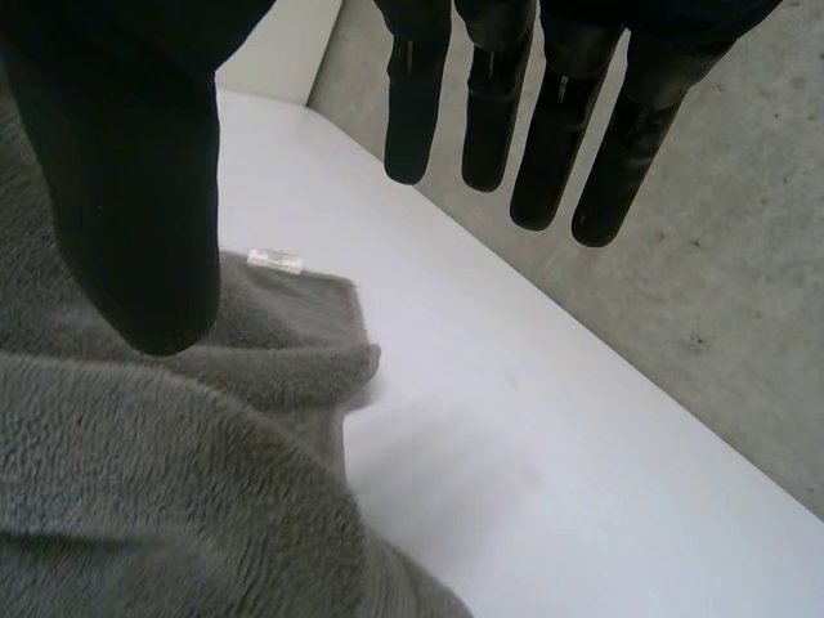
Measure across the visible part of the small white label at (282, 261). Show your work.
Physical size ≈ 5.2 cm
Edge pixels: (247, 254), (304, 266)
Size in the image = √((304 - 247)² + (266 - 254)²) = 58 px
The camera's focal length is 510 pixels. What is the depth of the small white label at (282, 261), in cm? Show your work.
Depth = focal length · physical size / size in the image = 510 · 5.2 / 58 = 45.7 cm
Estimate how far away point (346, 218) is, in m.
0.616
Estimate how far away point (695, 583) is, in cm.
37.6
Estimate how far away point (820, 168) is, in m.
0.517
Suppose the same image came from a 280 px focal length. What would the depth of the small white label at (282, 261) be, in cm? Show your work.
Depth = focal length · physical size / size in the image = 280 · 5.2 / 58 = 25.1 cm
